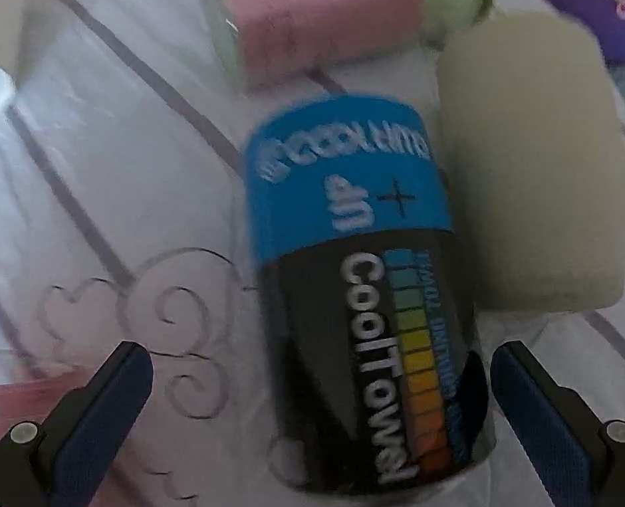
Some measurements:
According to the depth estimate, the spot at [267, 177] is 4.4 in from the camera.
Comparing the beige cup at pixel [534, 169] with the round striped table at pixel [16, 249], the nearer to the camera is the beige cup.
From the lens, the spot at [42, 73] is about 6.8 in away.
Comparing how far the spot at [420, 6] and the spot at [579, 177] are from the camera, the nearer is the spot at [579, 177].
